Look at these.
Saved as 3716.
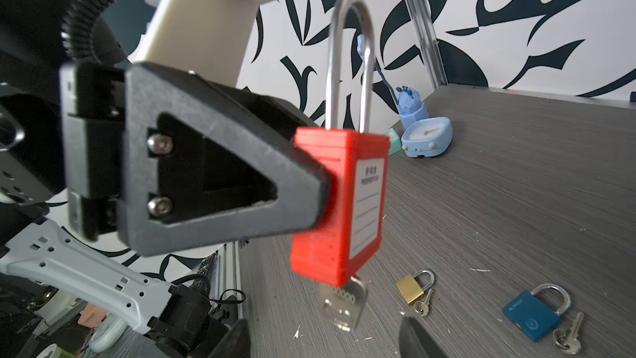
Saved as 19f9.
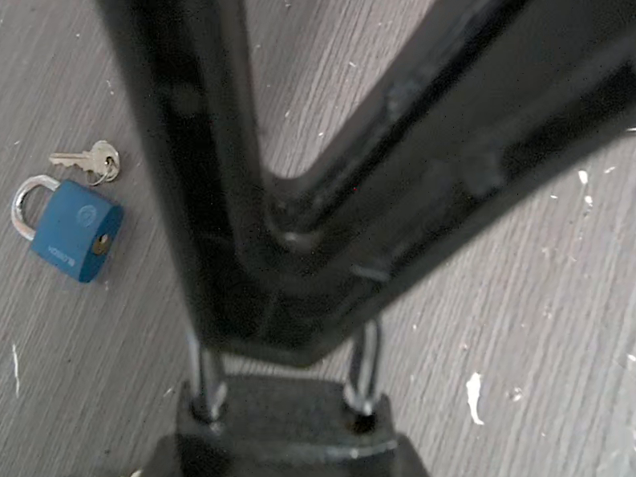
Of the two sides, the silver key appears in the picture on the left.
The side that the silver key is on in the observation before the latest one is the right.
